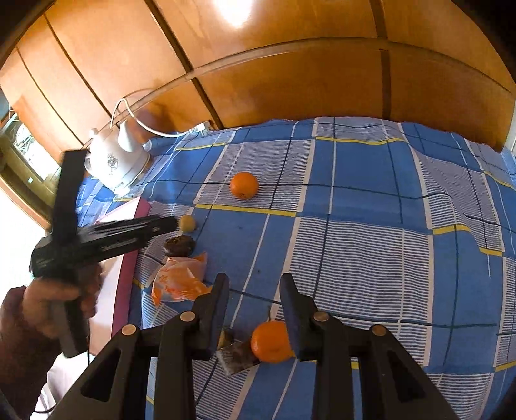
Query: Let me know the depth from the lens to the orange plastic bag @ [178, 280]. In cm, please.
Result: Depth: 19.1 cm.
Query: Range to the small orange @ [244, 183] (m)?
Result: Maybe 0.264 m.
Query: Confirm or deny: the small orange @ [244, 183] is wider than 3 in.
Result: Nope
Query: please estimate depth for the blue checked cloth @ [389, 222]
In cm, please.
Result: Somewhere near 19.4 cm.
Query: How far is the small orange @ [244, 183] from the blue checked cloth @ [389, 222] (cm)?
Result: About 19.4 cm apart.
